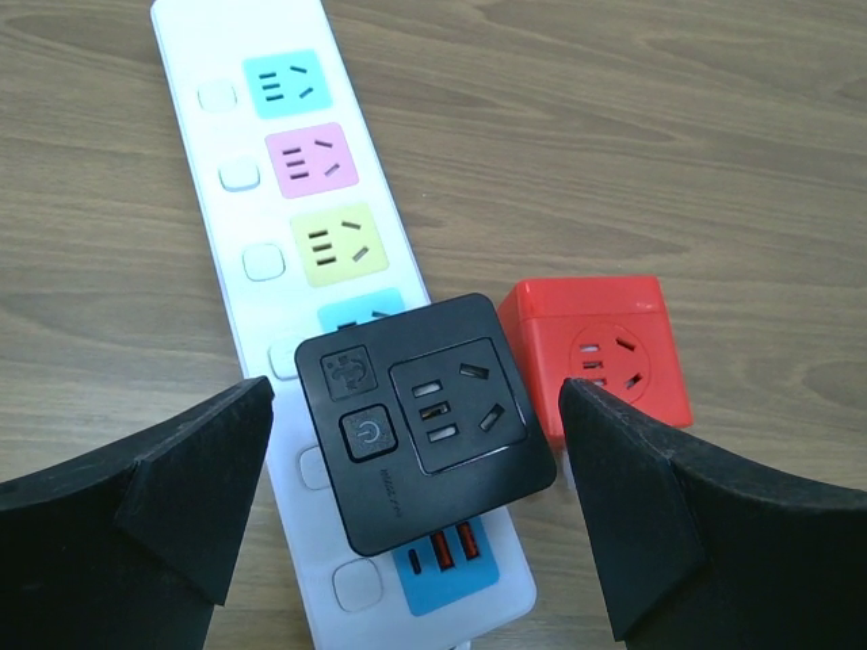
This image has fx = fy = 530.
**With zero at the image's left edge, would a horizontal ruler reading at the black cube adapter exceed one at the red cube plug?**
No.

**Sweeping your eyes across this photo in one direction, from which side, left or right, should you start so that the black cube adapter is seen before the red cube plug?**
Left.

